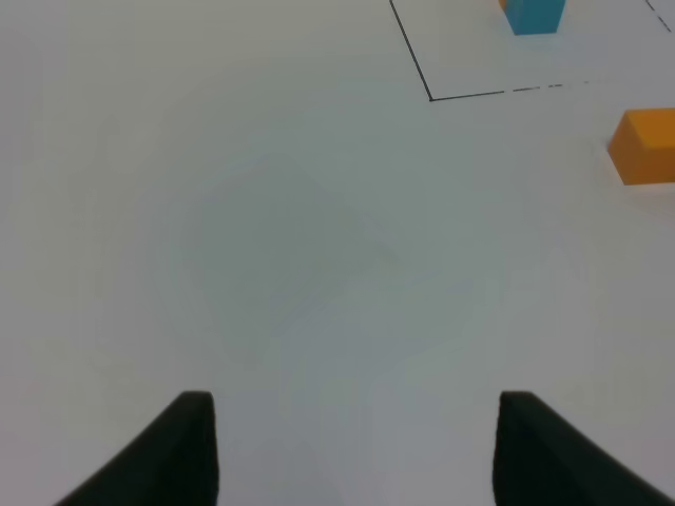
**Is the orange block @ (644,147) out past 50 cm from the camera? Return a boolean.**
false

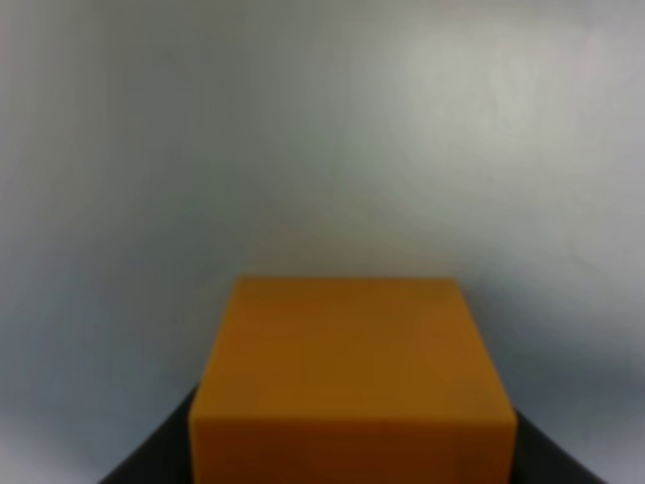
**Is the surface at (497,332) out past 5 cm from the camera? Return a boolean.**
true

